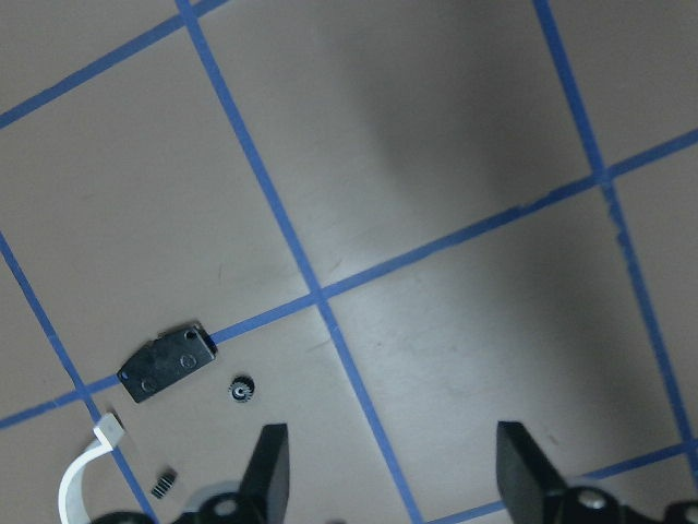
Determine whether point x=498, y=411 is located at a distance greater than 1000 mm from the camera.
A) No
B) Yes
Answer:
A
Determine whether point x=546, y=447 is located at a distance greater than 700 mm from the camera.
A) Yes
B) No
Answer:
B
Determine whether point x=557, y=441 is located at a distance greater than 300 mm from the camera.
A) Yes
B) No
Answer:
A
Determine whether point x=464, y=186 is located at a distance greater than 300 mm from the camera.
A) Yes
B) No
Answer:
A
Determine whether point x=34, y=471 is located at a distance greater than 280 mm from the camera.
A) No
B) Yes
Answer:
B
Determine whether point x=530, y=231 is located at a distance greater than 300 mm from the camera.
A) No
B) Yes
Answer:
B
